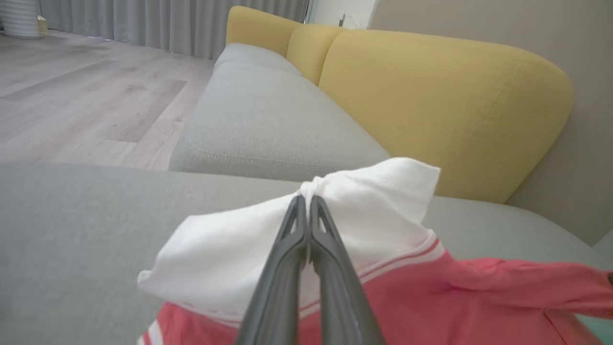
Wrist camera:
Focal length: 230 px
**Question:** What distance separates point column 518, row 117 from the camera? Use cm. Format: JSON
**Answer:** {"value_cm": 49.7}

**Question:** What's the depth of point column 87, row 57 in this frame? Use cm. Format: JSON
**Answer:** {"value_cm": 190.5}

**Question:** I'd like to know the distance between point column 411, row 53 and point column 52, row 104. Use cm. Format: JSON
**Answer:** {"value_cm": 165.2}

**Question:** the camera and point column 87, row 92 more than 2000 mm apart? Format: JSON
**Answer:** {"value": false}

